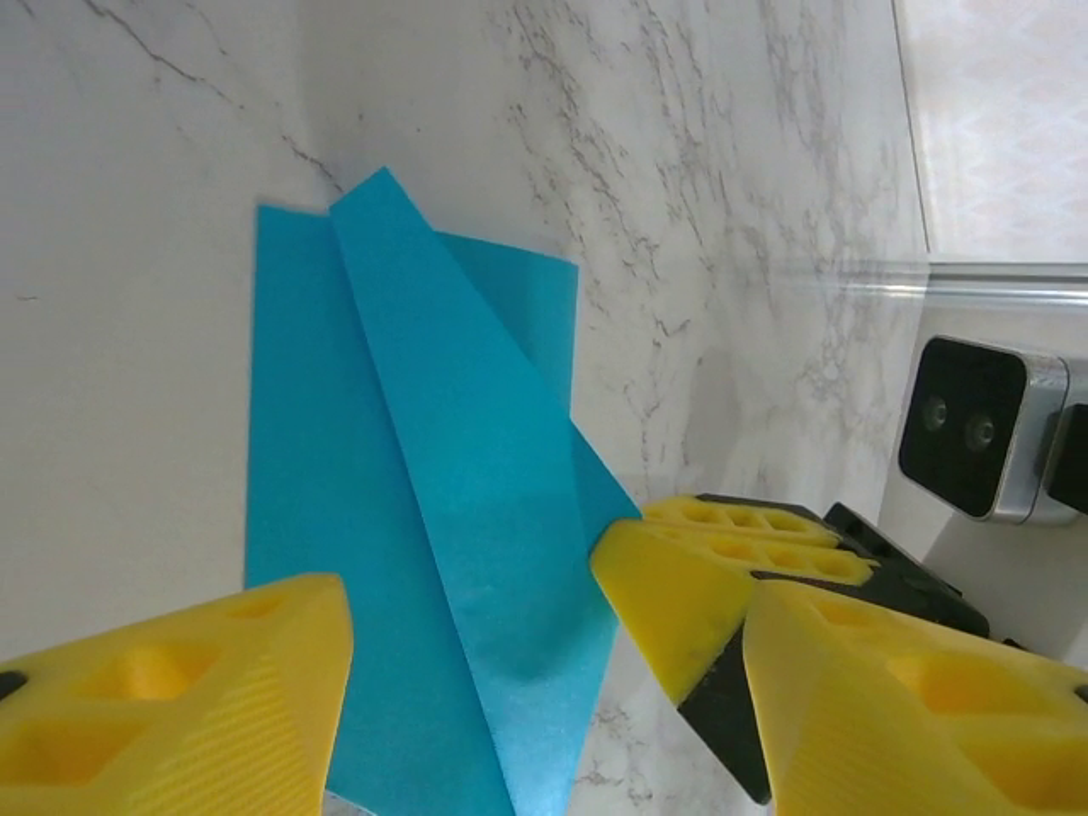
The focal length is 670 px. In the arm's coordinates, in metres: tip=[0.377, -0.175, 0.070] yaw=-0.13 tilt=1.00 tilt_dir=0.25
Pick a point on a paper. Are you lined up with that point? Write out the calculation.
Paper: pixel (427, 512)
Going straight down, the gripper lands at: (301, 522)
Error right in the image ≈ 0.028 m
Error up in the image ≈ -0.005 m
Image right, in the arm's axes = (cos(yaw), sin(yaw)) = (cos(-0.13), sin(-0.13)) = (0.992, -0.130)
Image up, in the arm's axes = (-sin(yaw), cos(yaw)) = (0.130, 0.992)
Move = error right × image right + error up × image up = 0.028 × (0.992, -0.130) + (-0.005) × (0.130, 0.992) = (0.027, -0.009) m
Target = tip + move = (0.377, -0.175) + (0.027, -0.009) = (0.404, -0.184) m
Length of the move = √(0.027² + (-0.009)²) = 0.028 m
Lined up (within 0.02 m)? 0.028 ≥ 0.02, so no
